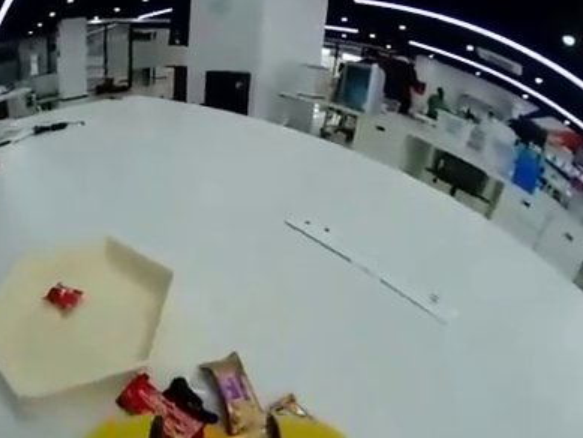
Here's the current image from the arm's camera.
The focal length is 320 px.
whether the spot at x=27, y=153 is farther from the viewer than the hexagonal tray at pixel x=71, y=320
Answer in JSON.
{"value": true}
what is distance of the spot at x=303, y=45 to the camera
(Unit: cm) Answer in JSON.
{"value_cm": 299.7}
Camera-to-spot at x=195, y=33 range? (Unit: cm) Answer in JSON.
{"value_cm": 291.3}
Which of the spot at x=149, y=248 and the spot at x=218, y=134 is at the greater distance from the camera? Answer in JSON.
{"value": "spot at x=218, y=134"}
